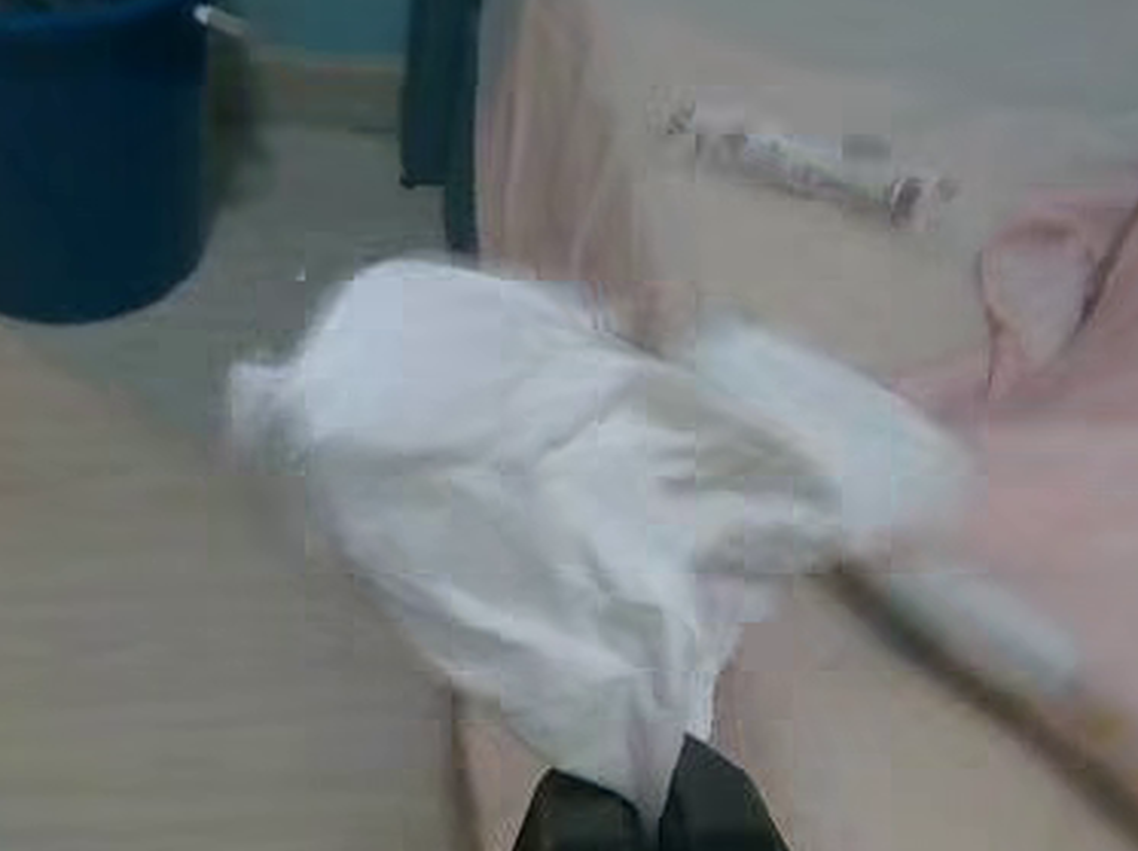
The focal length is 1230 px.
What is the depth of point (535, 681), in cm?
9.7
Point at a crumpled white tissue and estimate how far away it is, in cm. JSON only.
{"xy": [575, 517], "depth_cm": 9.9}
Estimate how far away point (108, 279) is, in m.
0.907
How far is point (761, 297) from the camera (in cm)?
47.5
